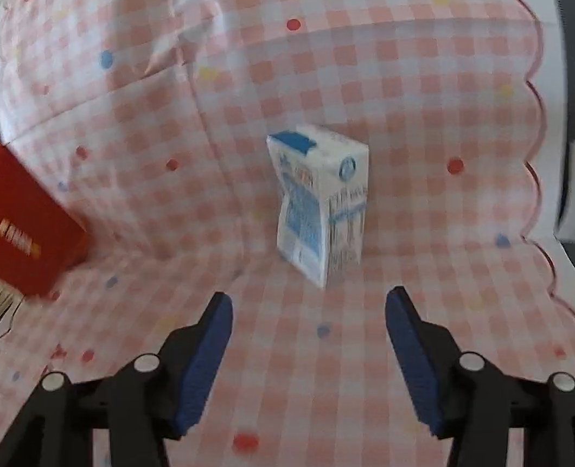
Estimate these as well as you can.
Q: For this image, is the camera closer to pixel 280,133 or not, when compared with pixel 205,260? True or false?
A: True
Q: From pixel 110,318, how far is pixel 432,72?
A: 324 millimeters
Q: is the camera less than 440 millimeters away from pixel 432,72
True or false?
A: True
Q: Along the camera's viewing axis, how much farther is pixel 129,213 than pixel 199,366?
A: It's 227 millimeters farther away.
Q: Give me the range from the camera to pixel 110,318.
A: 253 millimeters.
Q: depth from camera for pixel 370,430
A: Looks like 163 millimeters.
